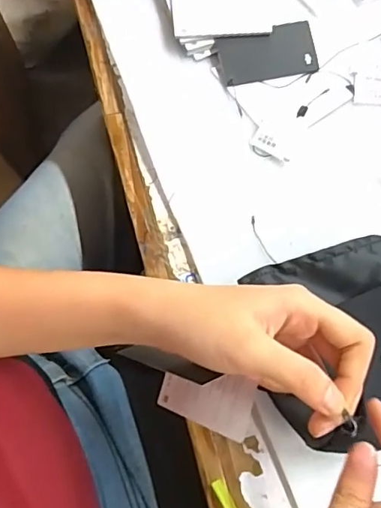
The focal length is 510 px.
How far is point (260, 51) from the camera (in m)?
0.474
